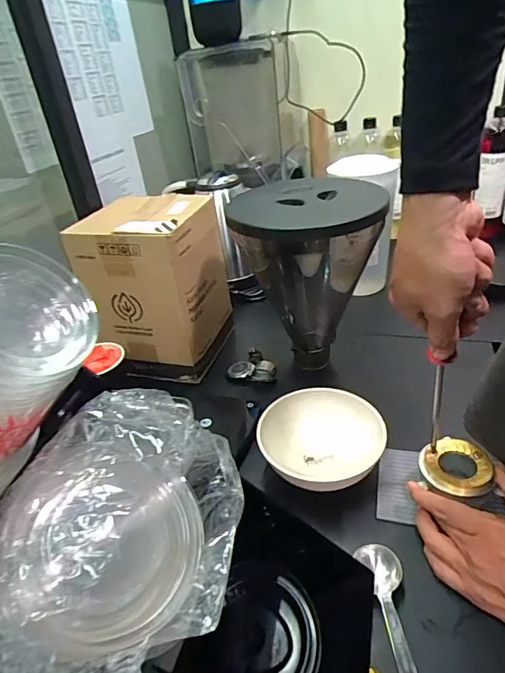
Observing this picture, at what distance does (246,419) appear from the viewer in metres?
0.59

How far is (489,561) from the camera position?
363 mm

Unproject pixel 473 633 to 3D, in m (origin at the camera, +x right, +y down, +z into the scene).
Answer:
(0.184, 0.247, 0.365)

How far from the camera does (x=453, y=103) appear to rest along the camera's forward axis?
292mm

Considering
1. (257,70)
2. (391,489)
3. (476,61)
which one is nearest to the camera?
(476,61)

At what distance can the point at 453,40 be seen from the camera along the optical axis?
0.28m

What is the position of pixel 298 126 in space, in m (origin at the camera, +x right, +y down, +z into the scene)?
(0.117, -0.537, 1.123)

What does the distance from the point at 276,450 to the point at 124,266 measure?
31.5 centimetres

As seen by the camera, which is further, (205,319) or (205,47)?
(205,47)

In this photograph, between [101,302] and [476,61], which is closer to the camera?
[476,61]

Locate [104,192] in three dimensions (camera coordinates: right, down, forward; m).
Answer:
(-0.279, -0.272, 0.826)

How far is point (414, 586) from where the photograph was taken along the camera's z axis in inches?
15.84

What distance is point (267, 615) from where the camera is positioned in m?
0.29

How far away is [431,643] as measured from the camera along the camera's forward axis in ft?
1.19

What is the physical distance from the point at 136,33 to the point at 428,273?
0.90 meters

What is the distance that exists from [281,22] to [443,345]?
1007 millimetres

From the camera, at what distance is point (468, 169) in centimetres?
30.3

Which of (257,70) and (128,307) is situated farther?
(257,70)

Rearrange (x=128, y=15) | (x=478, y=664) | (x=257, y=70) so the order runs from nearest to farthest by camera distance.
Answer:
(x=478, y=664) < (x=128, y=15) < (x=257, y=70)

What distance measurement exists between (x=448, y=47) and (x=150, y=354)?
53.0 centimetres

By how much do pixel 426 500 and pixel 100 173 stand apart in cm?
74.8

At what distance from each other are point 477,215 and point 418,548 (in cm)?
31.8

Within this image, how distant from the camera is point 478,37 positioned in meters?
0.28
